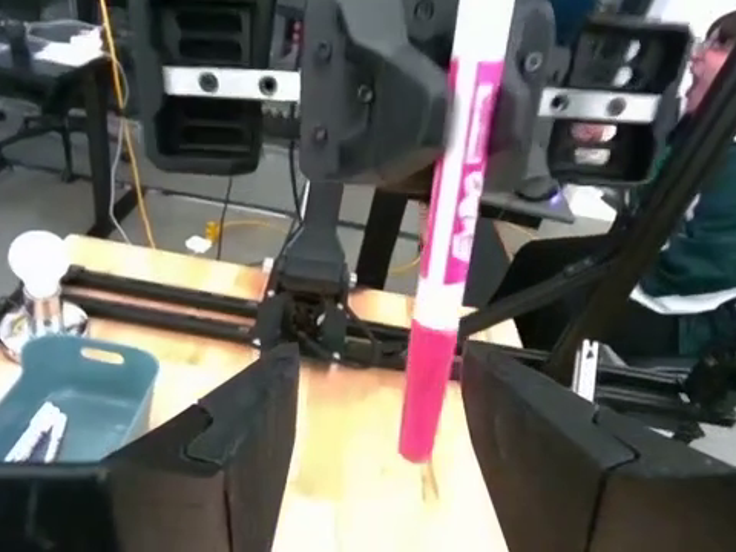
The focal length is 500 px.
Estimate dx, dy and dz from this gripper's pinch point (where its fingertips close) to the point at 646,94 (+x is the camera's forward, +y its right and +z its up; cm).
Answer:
(9.1, 10.5, 9.1)

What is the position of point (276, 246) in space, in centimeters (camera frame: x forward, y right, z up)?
(220.2, -41.1, 13.3)

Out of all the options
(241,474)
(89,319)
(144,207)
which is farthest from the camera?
(144,207)

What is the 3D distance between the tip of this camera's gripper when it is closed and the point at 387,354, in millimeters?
579

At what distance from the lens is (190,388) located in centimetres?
57.9

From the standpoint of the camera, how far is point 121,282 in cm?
66.6

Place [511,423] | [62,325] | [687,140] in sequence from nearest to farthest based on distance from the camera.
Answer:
1. [511,423]
2. [687,140]
3. [62,325]

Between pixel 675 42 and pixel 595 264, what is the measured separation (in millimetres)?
430

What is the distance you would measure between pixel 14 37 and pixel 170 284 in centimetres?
142.9

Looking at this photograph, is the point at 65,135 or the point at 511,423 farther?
the point at 65,135

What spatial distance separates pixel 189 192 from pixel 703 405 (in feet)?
7.333

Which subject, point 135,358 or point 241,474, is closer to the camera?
point 241,474

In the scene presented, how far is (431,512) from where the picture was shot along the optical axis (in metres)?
0.527

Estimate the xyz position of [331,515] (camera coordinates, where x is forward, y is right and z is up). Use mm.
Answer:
(499, -37, -244)

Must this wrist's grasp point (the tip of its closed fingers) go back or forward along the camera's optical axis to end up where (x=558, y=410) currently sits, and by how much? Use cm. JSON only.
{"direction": "back", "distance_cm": 3.6}

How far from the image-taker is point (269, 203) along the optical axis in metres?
2.488

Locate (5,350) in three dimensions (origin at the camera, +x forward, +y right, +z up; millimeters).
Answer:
(542, -418, -86)

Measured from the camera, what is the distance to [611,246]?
1.895 ft

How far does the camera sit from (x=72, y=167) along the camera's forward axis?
7.495 feet

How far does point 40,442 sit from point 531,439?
0.553 meters

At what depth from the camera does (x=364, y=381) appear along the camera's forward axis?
2.169ft

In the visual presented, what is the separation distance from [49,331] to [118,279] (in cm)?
13.6

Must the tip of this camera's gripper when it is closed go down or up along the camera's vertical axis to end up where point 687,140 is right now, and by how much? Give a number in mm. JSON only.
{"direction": "up", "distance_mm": 153}

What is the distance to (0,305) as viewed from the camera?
57.6cm

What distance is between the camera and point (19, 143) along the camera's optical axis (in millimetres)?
2378

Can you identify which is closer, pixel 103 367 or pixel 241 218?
pixel 103 367

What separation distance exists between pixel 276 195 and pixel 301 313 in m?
2.016
